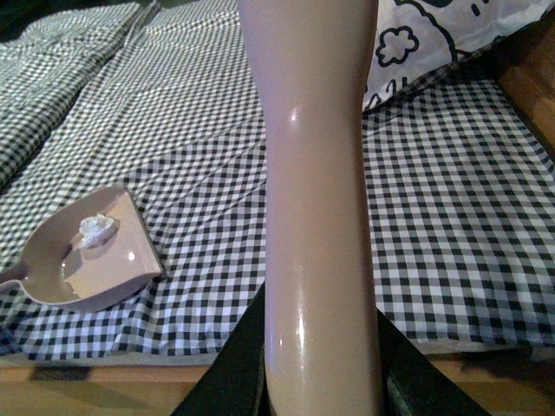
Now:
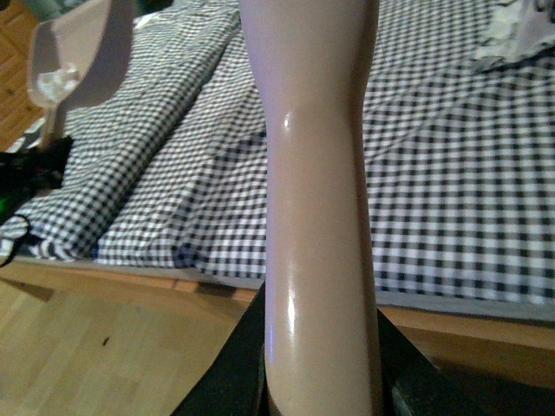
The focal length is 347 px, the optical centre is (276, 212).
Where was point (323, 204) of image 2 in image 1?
moved
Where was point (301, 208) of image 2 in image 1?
moved
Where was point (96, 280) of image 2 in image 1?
out of view
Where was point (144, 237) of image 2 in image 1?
out of view
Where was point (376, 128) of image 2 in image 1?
[228, 181]
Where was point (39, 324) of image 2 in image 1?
out of view
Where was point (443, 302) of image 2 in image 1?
hidden
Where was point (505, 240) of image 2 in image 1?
hidden
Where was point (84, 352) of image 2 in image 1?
out of view
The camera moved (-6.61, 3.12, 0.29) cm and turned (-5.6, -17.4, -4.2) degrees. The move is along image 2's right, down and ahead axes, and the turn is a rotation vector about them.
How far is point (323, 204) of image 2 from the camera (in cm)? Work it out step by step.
Match in image 1: it moved, so can't triangulate
Depth by eye ≈ 7.3 cm
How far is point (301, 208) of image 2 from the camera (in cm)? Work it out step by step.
Match in image 1: it moved, so can't triangulate
Depth by eye ≈ 7.3 cm
